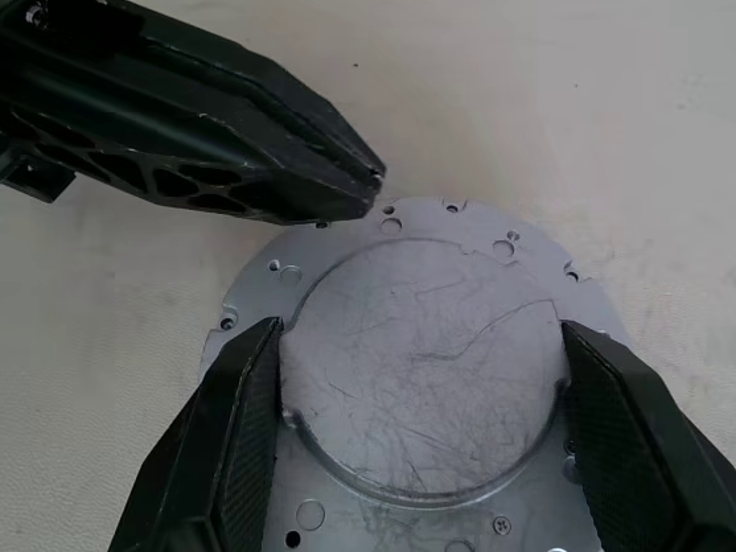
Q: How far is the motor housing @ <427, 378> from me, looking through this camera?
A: 3.8 in
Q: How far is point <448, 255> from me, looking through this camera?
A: 4.3 in
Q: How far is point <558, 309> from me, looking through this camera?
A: 4.3 in
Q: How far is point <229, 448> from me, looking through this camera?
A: 2.7 in
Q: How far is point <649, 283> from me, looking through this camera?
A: 6.4 in
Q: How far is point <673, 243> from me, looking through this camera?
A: 6.7 in
